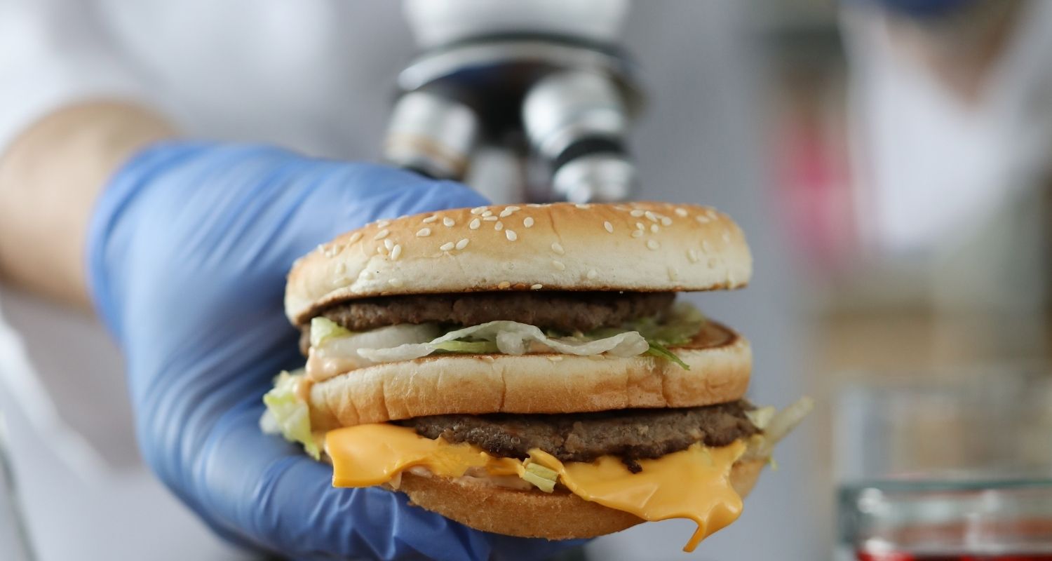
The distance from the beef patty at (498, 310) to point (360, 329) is 1.4 inches.
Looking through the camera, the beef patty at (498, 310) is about 11.0 inches away.
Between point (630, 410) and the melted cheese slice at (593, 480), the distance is 0.8 inches.
